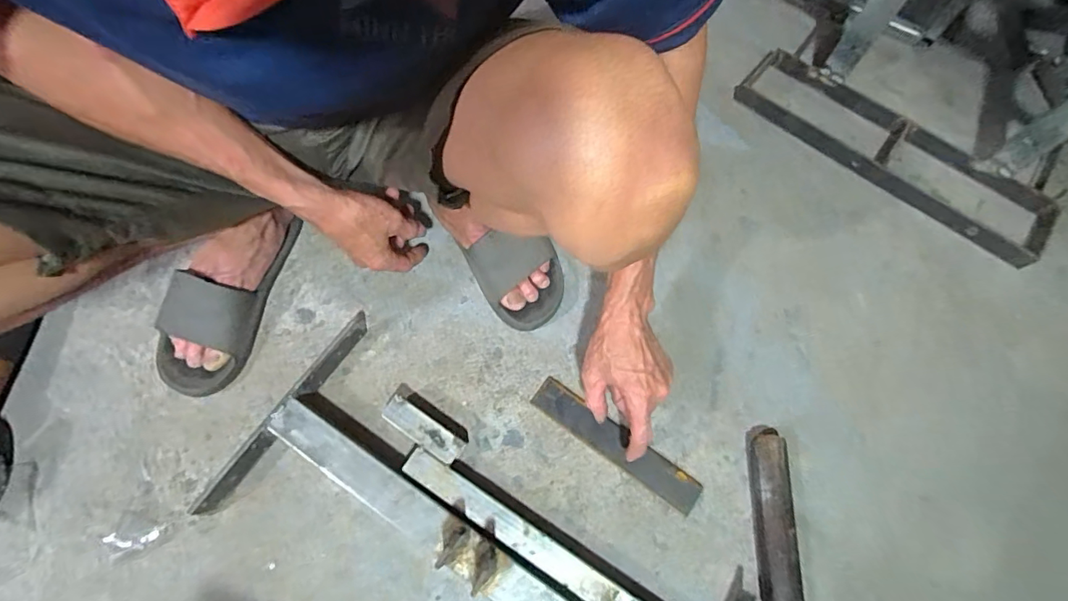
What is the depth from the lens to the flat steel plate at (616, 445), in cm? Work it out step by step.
Opposite edges: (539, 388), (697, 501)
Real size across the line of sight: about 22.1 cm
Size in pixels = sqrt((697 - 539)^2 + (501 - 388)^2) = 194 px
Focal length: about 480 px
Distance from the camera = focal length * real size / size in pixels = 480 * 22.1 / 194 = 54.7 cm
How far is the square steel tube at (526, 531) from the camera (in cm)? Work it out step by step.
Opposite edges: (412, 451), (620, 600)
Real size across the line of sight: about 26.3 cm
Size in pixels = sqrt((620 - 412)^2 + (600 - 451)^2) = 256 px
Distance from the camera = focal length * real size / size in pixels = 480 * 26.3 / 256 = 49.3 cm
